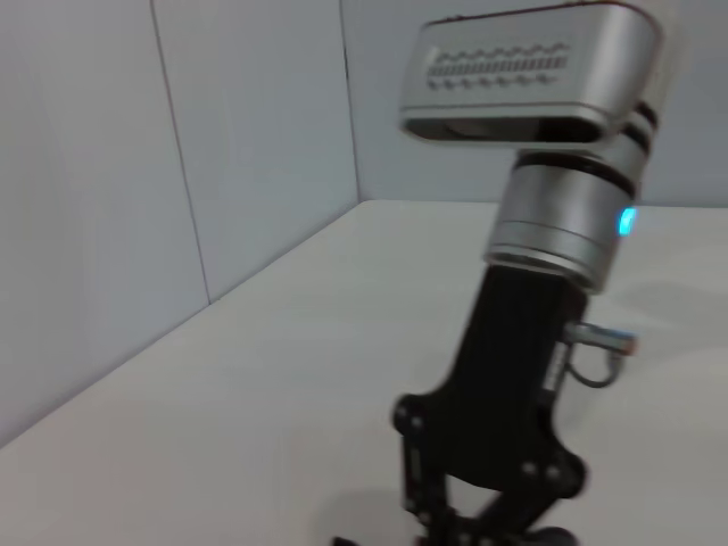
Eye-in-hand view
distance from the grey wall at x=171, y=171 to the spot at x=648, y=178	59.9 centimeters
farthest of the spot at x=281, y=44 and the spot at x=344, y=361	the spot at x=281, y=44
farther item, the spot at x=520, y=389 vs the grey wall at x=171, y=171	the grey wall at x=171, y=171
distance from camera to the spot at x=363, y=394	54.3 centimeters
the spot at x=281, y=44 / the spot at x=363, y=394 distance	46.7 centimeters
